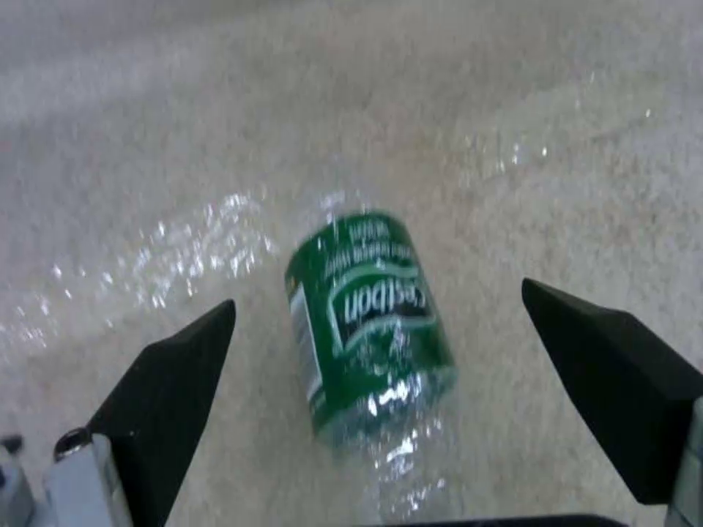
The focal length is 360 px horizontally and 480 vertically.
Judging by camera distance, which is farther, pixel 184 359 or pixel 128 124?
pixel 128 124

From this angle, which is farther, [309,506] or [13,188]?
[13,188]

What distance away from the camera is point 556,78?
277mm

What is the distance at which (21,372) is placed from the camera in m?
0.18

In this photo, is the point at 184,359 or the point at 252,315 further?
the point at 252,315

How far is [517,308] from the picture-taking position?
7.70 inches

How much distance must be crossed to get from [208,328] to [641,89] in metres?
0.33

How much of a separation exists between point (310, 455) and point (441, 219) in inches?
4.92

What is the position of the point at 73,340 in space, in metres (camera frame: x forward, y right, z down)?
(0.185, -0.144, 0.031)

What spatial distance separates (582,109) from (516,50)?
0.06 meters

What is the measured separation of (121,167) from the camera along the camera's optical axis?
0.23 meters

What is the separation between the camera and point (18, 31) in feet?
0.95

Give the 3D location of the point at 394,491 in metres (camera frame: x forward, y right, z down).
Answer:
(0.158, 0.019, 0.077)

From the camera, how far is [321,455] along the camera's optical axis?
16.4cm

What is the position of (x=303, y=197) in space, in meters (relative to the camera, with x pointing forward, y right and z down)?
(0.225, -0.030, -0.029)

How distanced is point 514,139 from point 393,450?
0.18m

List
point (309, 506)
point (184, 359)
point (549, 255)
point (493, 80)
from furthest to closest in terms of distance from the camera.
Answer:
1. point (493, 80)
2. point (549, 255)
3. point (309, 506)
4. point (184, 359)

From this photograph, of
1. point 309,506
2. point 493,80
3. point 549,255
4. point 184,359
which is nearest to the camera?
point 184,359

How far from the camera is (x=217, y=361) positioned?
0.348 feet

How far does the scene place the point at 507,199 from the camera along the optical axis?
0.743ft

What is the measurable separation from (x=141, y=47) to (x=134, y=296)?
17.5 cm

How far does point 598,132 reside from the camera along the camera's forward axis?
0.25 metres

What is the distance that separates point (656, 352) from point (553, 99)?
227mm
